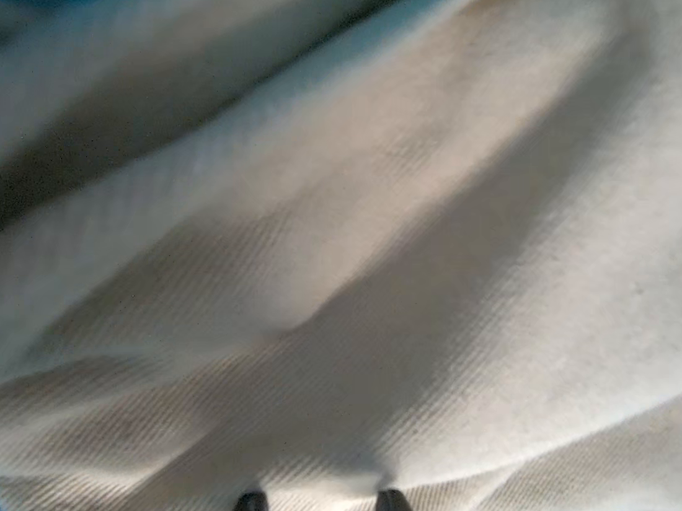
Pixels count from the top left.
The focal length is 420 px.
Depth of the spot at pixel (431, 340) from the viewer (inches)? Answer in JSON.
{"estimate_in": 4}

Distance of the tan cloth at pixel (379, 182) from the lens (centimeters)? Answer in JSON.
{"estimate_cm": 8}

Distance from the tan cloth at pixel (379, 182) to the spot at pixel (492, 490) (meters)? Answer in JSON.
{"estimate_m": 0.09}

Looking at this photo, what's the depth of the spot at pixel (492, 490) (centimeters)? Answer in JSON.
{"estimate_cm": 12}

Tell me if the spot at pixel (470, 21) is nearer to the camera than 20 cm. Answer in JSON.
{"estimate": true}

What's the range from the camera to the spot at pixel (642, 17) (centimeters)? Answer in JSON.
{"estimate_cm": 7}

